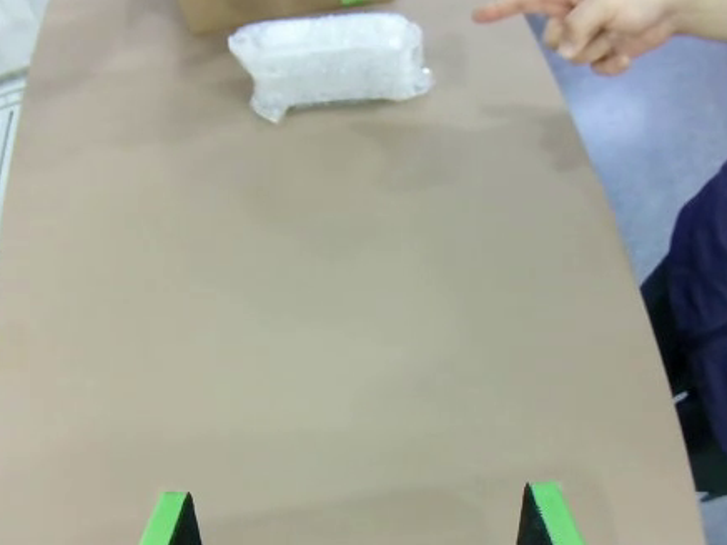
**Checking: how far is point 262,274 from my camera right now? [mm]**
516

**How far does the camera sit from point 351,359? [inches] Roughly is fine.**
19

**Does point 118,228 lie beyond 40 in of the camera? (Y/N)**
N

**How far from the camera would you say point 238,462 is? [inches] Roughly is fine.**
18

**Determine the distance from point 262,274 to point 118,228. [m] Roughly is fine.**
0.15

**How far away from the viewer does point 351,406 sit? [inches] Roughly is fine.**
18

